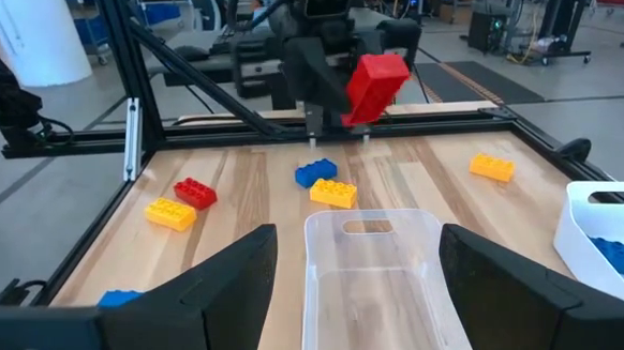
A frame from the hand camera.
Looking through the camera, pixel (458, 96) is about 349.5 cm away.
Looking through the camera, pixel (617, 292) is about 31.0 cm away.
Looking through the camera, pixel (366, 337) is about 33.2 cm away.
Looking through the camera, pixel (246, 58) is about 31.0 cm away.
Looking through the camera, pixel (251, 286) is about 7.9 cm away.
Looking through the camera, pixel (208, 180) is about 59.5 cm away.
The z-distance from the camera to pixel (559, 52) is 448.5 cm.
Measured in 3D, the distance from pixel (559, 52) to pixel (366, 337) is 558.0 cm.
